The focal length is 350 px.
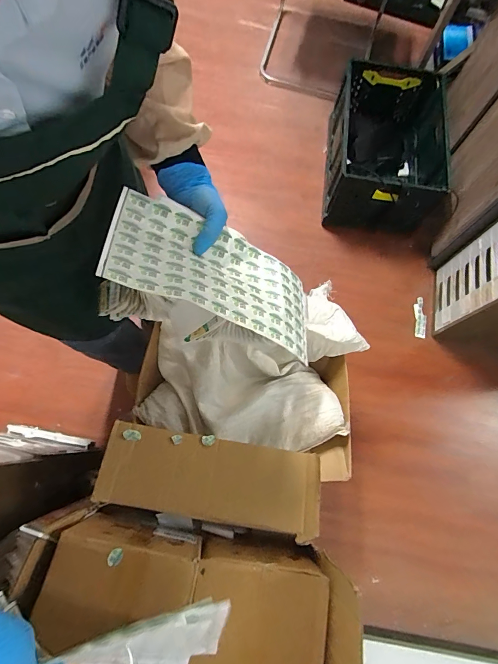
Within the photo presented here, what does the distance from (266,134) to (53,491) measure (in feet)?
5.507

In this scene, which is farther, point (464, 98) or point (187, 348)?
point (464, 98)

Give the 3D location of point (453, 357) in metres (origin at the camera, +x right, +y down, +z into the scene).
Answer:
(0.825, 0.102, 1.404)

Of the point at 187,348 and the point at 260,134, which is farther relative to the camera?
the point at 260,134

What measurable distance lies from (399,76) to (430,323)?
97.5cm

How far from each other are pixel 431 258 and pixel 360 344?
2.378ft

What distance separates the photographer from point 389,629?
1.042 meters

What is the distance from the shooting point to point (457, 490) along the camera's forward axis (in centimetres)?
115.8

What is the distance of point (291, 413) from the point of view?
34.36 inches

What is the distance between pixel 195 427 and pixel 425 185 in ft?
4.126

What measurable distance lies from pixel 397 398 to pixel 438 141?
3.235ft

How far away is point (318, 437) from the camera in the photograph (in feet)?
2.794

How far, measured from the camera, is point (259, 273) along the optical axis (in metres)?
0.471

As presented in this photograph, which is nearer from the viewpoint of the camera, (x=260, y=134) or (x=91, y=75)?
(x=91, y=75)

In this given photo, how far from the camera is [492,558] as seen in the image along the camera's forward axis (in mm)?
1112

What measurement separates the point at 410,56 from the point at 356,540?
201.0cm

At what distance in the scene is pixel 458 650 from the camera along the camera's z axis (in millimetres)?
1043

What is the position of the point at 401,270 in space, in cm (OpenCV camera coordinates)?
(62.0, -25.3, 142.0)

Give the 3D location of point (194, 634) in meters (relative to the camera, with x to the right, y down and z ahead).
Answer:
(-0.069, 0.382, 0.440)

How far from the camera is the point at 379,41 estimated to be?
5.384 ft

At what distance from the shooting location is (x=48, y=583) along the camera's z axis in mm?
476

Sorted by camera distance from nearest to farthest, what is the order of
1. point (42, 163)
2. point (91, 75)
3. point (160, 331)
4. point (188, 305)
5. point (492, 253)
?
1. point (91, 75)
2. point (42, 163)
3. point (188, 305)
4. point (160, 331)
5. point (492, 253)

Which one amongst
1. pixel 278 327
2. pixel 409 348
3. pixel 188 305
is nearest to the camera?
pixel 278 327
